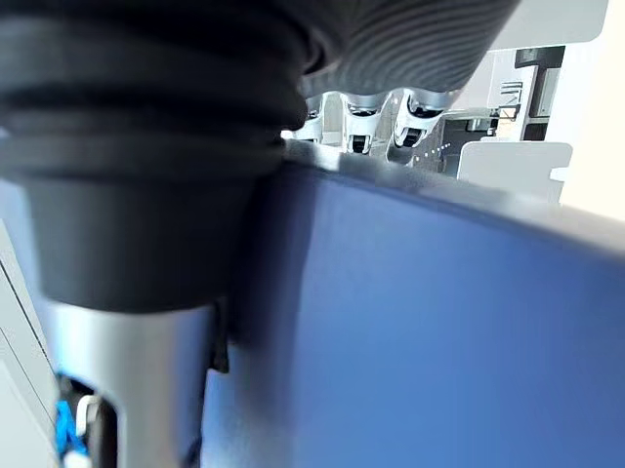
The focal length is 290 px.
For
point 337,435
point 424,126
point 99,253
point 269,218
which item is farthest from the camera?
point 424,126

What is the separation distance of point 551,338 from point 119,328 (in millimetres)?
90

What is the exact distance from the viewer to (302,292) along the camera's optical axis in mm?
96

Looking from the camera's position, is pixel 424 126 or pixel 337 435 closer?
pixel 337 435

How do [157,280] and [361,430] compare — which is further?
[361,430]

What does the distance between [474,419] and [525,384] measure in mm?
27

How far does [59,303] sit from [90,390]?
0.85 inches

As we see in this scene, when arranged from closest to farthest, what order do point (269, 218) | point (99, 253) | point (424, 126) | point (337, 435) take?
point (99, 253) → point (269, 218) → point (337, 435) → point (424, 126)

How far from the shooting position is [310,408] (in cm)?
10.5

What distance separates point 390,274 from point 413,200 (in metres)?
0.02

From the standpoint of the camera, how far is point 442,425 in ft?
0.28

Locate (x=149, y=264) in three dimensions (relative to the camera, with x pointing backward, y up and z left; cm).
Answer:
(-6.2, -0.4, 3.2)

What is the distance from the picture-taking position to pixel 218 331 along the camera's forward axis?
7.6 cm

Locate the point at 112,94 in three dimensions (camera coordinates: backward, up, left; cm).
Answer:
(-5.0, 2.6, 3.3)

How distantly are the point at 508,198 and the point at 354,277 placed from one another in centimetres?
4.1

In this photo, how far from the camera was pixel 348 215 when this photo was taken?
70 mm

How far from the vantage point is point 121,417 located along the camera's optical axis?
0.231 feet

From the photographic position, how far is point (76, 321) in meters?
0.07

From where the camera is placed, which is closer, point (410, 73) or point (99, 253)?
point (99, 253)

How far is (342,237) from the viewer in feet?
0.24

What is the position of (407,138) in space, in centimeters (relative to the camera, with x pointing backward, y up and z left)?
(-14.1, 5.1, -5.0)

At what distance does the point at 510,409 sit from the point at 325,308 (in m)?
0.05

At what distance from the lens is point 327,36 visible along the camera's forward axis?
0.207 feet
